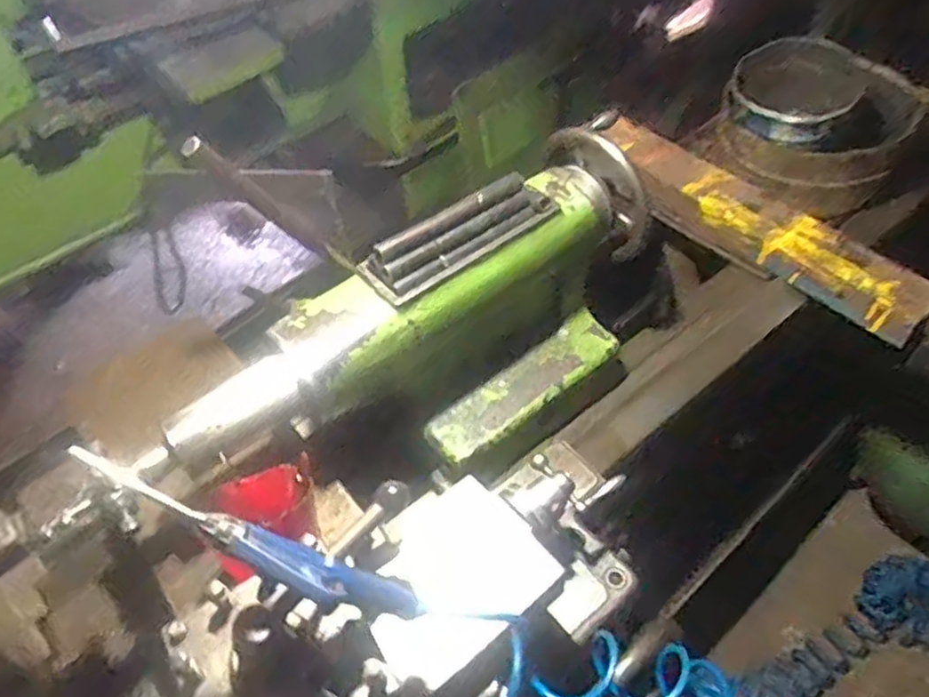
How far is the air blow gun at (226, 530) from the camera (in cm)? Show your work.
Edges: (68, 454), (421, 602)
Real size ~ 24.6 cm
Size in the image = sqrt((421 - 68)**2 + (602 - 454)**2) = 383 px
Focal length ~ 690 px
Distance = focal length * real size / size in the image = 690 * 24.6 / 383 = 44.3 cm
